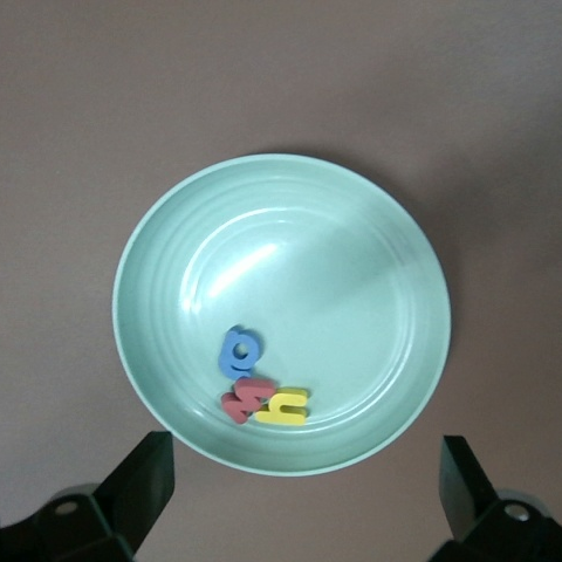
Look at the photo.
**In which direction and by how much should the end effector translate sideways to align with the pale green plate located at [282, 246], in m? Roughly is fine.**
0.02 m left

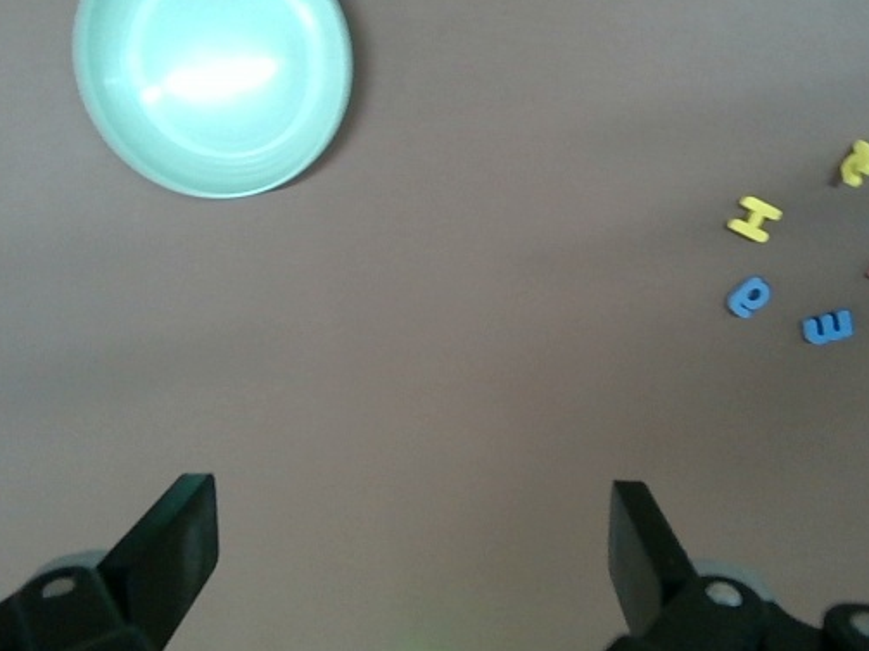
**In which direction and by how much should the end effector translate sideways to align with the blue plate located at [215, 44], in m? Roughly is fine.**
0.17 m left

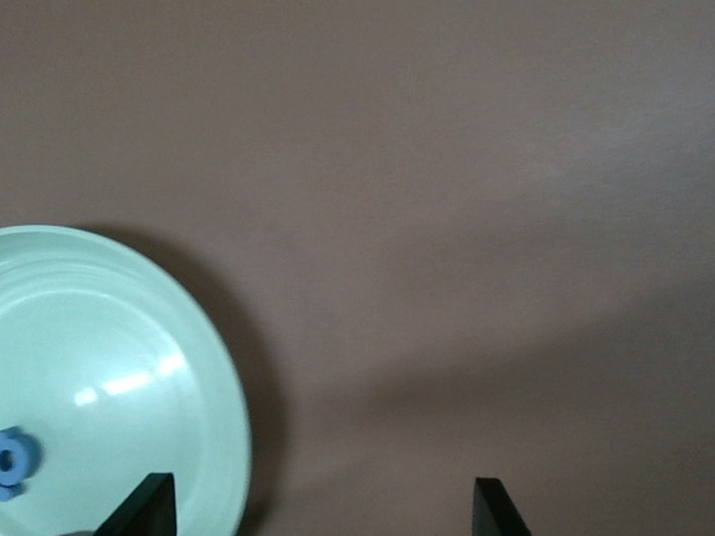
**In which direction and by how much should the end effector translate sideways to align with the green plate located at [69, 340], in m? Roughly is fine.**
0.13 m left

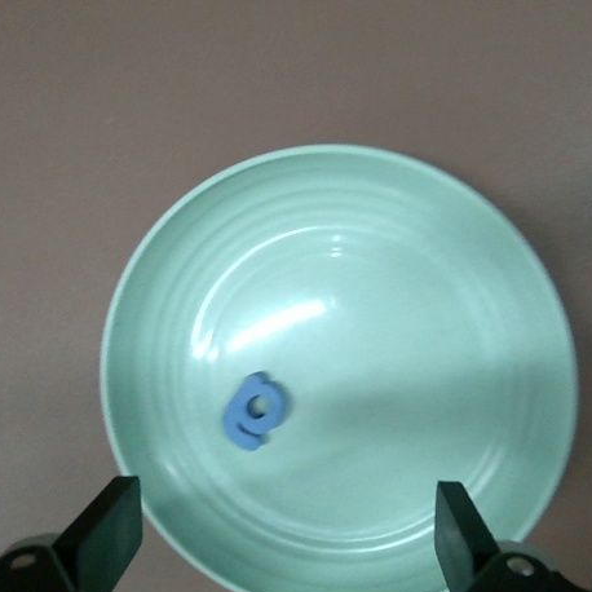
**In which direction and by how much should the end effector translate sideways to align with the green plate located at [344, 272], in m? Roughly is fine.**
0.02 m right

